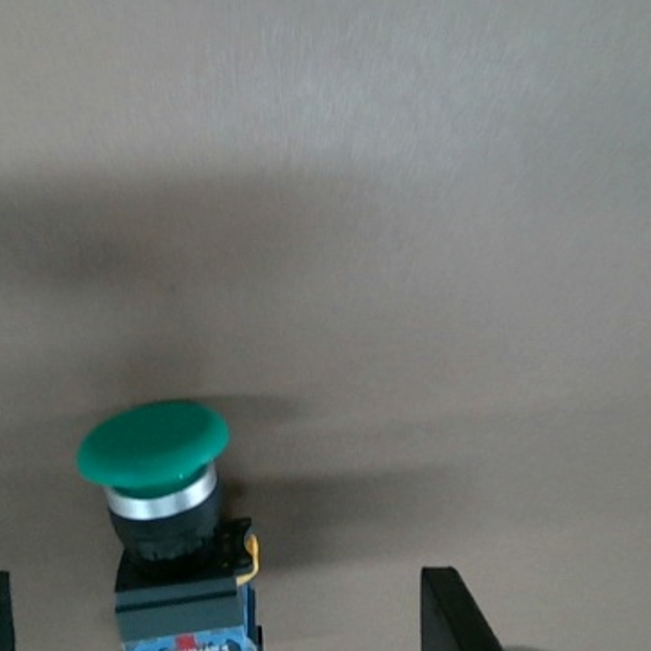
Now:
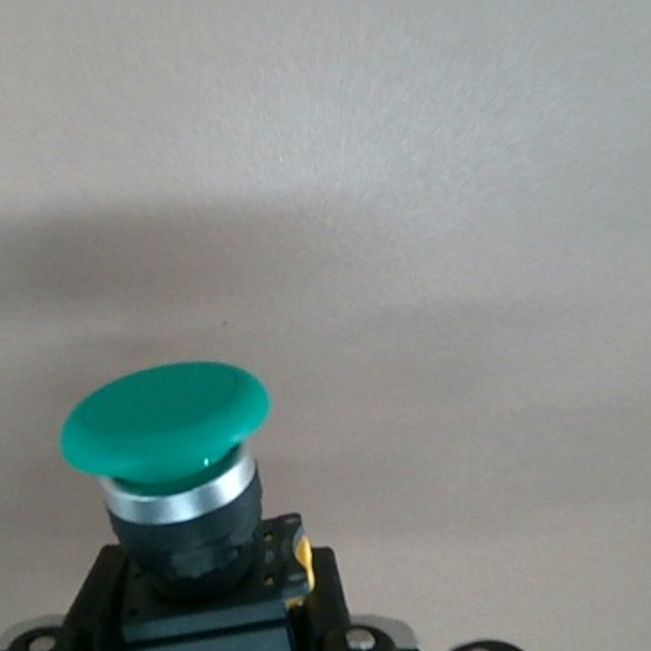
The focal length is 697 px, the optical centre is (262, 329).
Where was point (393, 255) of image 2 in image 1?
[376, 200]
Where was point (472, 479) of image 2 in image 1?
[475, 469]
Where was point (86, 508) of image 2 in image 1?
[16, 512]
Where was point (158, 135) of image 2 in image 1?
[79, 54]
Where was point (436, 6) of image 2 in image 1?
out of view
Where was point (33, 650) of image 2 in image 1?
on the gripper
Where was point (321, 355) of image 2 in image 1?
[290, 325]
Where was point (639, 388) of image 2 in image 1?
out of view
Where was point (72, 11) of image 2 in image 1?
out of view
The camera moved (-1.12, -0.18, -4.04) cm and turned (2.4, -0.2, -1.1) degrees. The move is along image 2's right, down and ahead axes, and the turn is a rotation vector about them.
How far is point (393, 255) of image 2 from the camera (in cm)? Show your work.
Same point in image 1: (376, 200)
Lens distortion: small
Corrected for the turn = (376, 200) rotated by (-2.4, 0.2, 1.1) degrees = (380, 232)
Shift in y = 232 - 255 = -23 px
Pixels from centre = 232 - 329 = -97 px
Depth = (focal length * move down - pixels from centre * move ahead) / shift = (697 * (-0.18) - (-97) * (-4.04)) / (-23) = (-125.46 - 391.88) / (-23) = -517.34 / (-23) = 22.5 cm
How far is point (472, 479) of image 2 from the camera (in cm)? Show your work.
Same point in image 1: (475, 469)
Lens distortion: small
Corrected for the turn = (475, 469) rotated by (-2.4, 0.2, 1.1) degrees = (477, 504)
Shift in y = 504 - 479 = 25 px
Pixels from centre = 504 - 329 = 175 px
Depth = (focal length * move down - pixels from centre * move ahead) / shift = (697 * (-0.18) - 175 * (-4.04)) / 25 = (-125.46 - (-707)) / 25 = 581.54 / 25 = 23.3 cm
